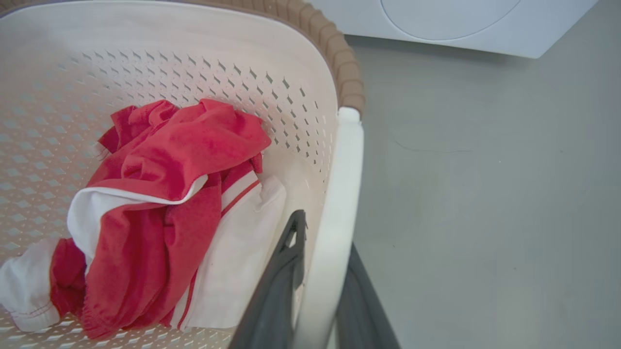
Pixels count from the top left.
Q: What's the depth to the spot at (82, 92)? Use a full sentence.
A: The spot at (82, 92) lies at roughly 0.194m from the camera.
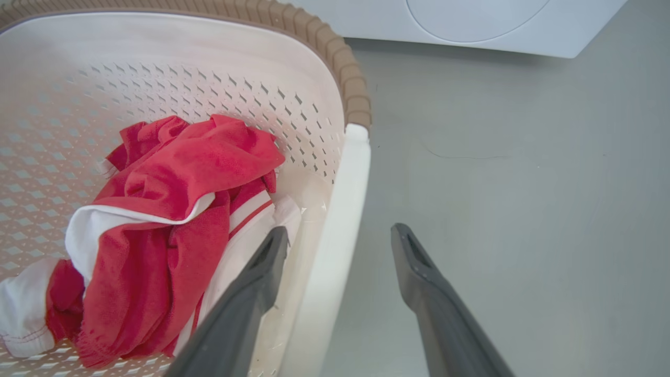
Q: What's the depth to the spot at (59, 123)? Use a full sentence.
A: The spot at (59, 123) lies at roughly 0.197m from the camera.
